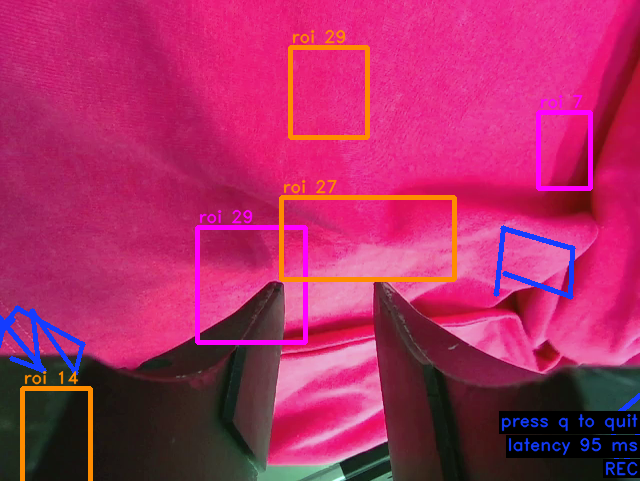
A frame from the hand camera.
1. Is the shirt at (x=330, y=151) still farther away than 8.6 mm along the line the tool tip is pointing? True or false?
true
